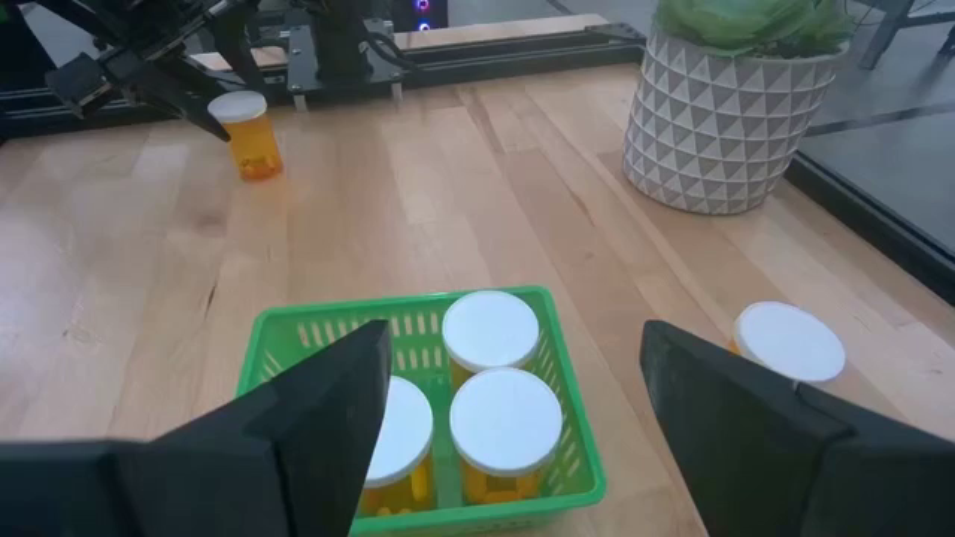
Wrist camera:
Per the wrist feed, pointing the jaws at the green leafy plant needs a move up.
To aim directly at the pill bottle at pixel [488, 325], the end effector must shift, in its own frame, down.
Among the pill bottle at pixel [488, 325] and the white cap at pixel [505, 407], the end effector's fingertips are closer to the white cap.
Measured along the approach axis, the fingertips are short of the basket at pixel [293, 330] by 12.7 cm.
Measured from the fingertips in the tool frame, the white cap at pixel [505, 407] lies 0.2 cm to the right, 6.4 cm down and 6.6 cm forward.
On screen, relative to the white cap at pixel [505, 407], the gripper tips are higher.
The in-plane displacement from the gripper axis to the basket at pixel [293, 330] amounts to 10.5 cm to the left and 6.3 cm down.
